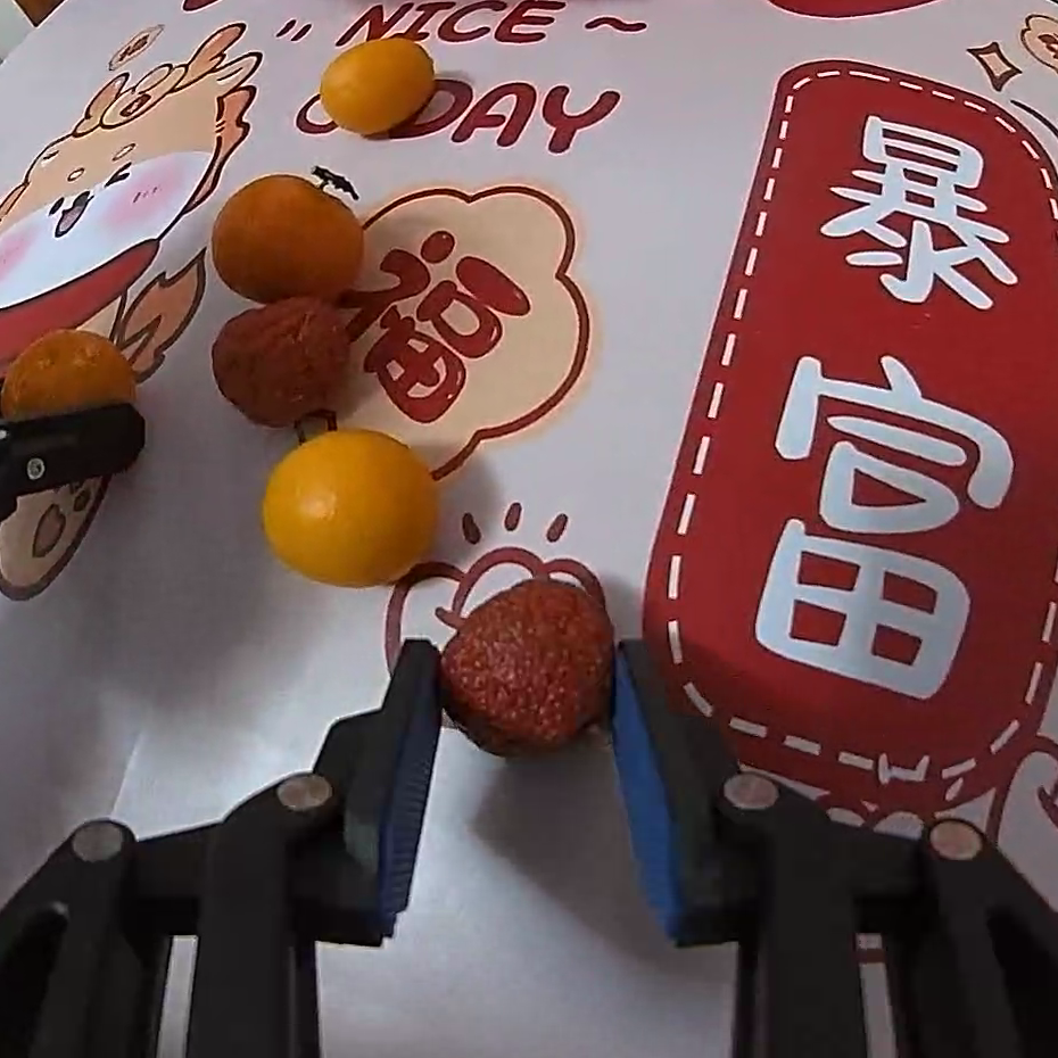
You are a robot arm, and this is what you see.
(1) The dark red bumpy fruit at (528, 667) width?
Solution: 2.8 centimeters.
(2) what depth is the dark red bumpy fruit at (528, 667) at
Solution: 10.7 centimeters.
